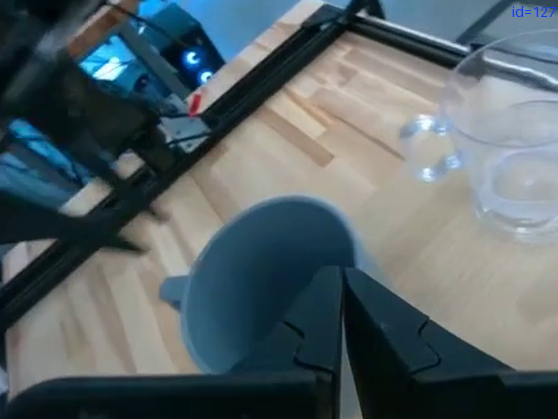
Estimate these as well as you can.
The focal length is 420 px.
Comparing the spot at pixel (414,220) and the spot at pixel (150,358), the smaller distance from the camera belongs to the spot at pixel (414,220).
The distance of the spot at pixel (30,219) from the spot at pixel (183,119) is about fifty-three centimetres.
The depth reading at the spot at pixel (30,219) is eighteen centimetres.
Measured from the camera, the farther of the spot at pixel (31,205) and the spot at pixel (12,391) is the spot at pixel (12,391).
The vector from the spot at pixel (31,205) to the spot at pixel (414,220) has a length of twenty-one centimetres.
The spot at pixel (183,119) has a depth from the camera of sixty-nine centimetres.
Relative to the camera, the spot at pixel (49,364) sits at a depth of fifty-eight centimetres.
